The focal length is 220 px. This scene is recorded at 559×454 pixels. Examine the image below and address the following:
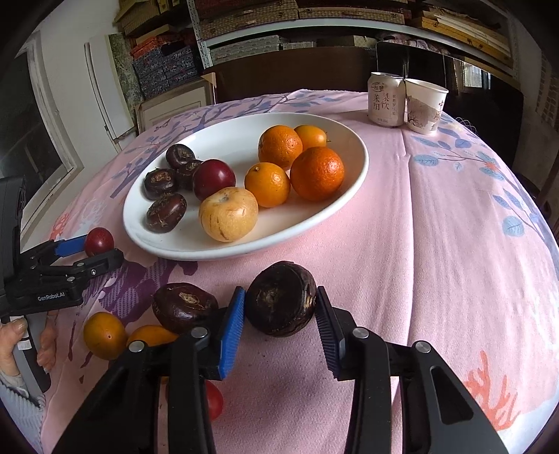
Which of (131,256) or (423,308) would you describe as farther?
(131,256)

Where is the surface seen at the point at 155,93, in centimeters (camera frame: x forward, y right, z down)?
(106.8, -88.6, -102.5)

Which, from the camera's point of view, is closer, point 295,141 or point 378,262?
point 378,262

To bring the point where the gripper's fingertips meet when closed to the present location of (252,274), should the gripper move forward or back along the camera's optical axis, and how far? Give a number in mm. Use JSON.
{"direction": "forward", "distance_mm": 20}

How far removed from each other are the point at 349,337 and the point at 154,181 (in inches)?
9.23

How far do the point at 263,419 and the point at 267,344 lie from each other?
4.6 centimetres

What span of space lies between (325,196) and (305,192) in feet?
0.050

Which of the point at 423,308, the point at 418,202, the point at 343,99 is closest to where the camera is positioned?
the point at 423,308

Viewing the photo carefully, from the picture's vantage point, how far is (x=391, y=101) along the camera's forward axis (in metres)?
0.251

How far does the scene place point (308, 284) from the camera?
0.108m

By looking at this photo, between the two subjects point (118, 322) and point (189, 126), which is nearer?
point (118, 322)

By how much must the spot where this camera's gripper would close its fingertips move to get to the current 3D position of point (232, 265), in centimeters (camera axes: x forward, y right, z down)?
(2.7, -3.7, -1.6)

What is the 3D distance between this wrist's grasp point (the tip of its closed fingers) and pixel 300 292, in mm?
28

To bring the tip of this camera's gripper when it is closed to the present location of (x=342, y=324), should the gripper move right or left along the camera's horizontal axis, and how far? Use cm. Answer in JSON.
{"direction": "right", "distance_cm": 2.4}

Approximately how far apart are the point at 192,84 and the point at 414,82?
1189mm

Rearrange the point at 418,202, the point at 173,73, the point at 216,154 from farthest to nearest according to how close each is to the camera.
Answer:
the point at 173,73
the point at 216,154
the point at 418,202

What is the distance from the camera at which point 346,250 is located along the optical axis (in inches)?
5.87

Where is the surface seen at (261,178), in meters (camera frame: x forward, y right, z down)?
(0.157, -0.015, -0.045)

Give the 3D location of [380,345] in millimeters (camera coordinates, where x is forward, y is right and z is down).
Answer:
(66, 36, 39)

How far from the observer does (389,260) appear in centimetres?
13.5

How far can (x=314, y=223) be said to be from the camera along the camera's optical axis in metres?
0.124

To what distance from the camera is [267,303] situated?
0.107 metres

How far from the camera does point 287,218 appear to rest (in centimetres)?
17.0

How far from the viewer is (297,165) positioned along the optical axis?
159 mm

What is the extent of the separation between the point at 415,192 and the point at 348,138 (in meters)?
0.090

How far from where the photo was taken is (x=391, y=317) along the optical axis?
10.9 centimetres

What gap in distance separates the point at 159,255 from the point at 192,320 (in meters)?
0.050
